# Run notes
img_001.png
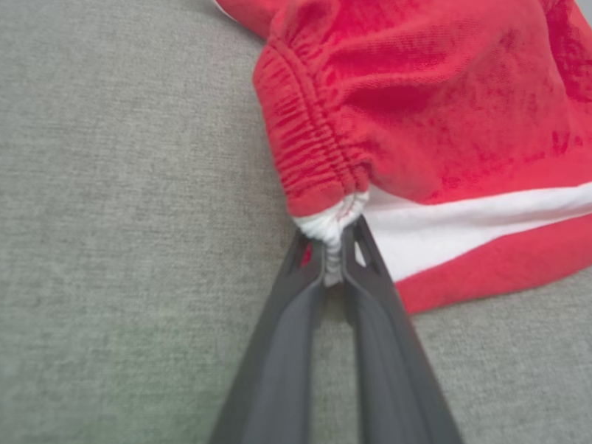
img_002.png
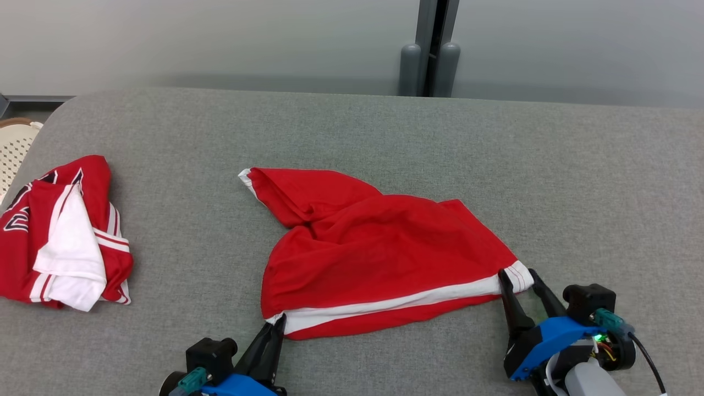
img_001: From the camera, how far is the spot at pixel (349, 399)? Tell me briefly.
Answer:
Approximately 9.8 cm.
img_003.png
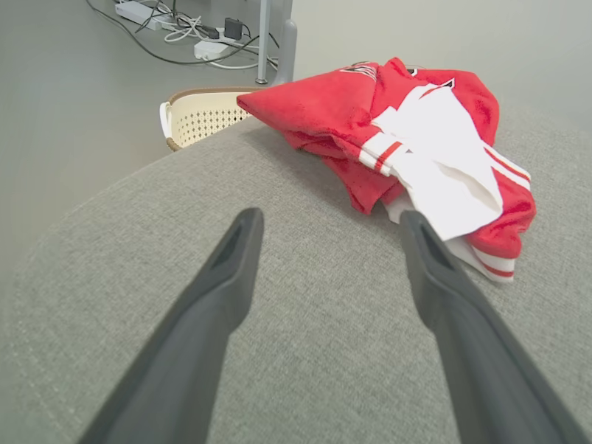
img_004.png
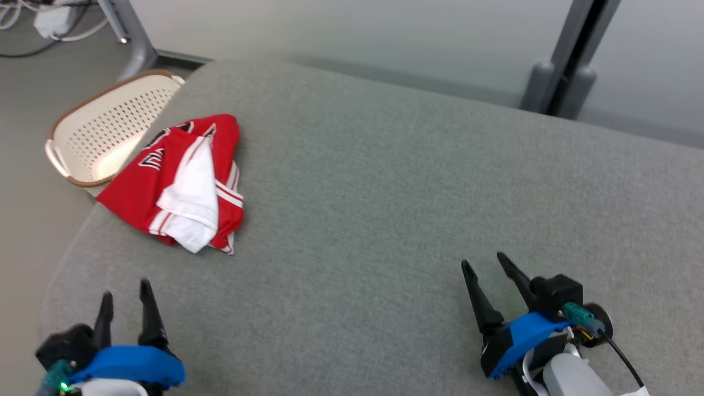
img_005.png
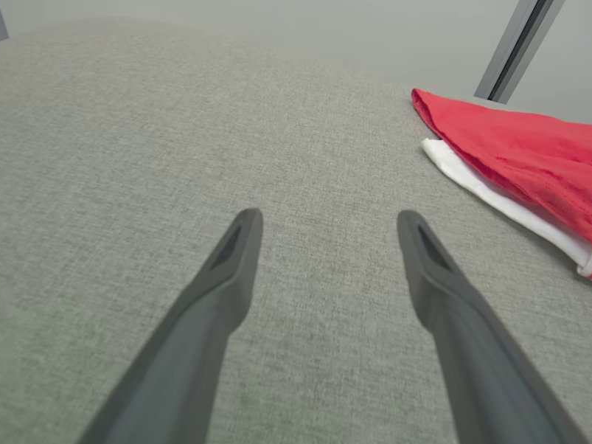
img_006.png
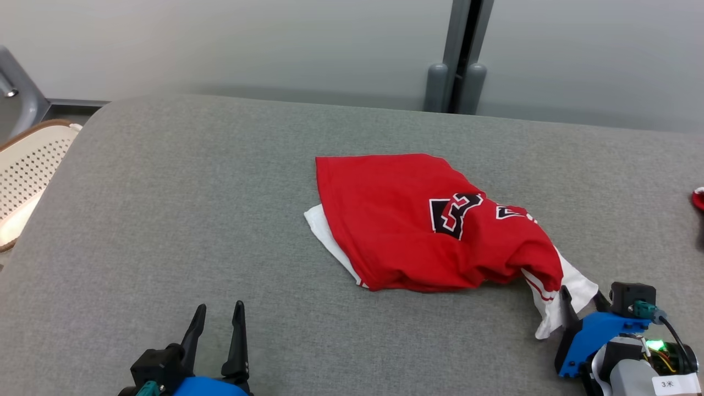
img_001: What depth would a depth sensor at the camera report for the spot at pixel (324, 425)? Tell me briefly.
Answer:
9.7 cm from the camera.
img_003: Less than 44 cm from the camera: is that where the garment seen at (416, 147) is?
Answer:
Yes.
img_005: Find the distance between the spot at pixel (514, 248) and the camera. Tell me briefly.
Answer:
Estimated at 19.3 cm.
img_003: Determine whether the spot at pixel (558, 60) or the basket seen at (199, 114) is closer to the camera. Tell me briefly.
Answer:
Looks like the spot at pixel (558, 60).
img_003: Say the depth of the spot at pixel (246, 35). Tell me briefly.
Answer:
It's 139.9 cm away.
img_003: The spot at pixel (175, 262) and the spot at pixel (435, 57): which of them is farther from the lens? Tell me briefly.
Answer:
It would be the spot at pixel (435, 57).
